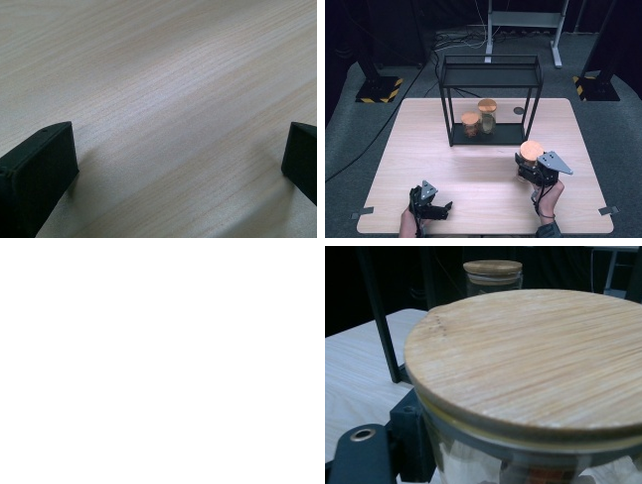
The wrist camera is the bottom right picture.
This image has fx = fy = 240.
Straight-line distance, the round wooden lid at (560,360) to pixel (491,320): 1.1 in.
The real-world distance between pixel (388,380) and pixel (583,265) is approximately 73.7 in.
The round wooden lid at (560,360) is at a depth of 2.2 in.
